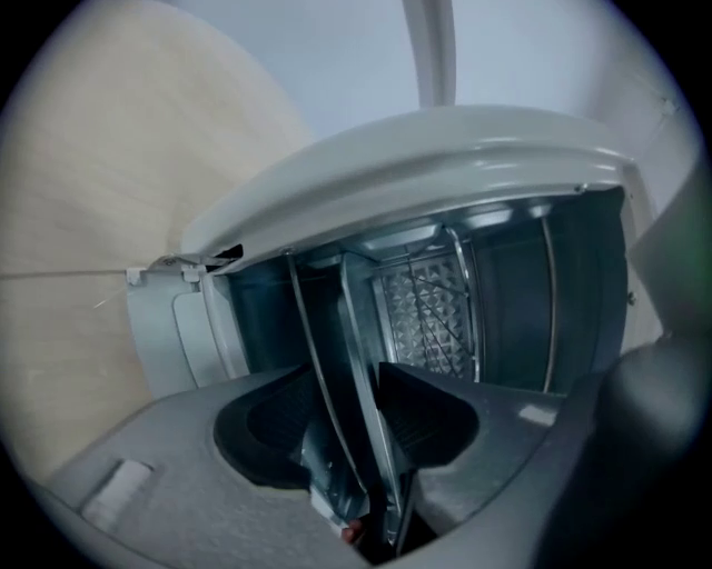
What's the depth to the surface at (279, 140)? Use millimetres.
approximately 212 millimetres
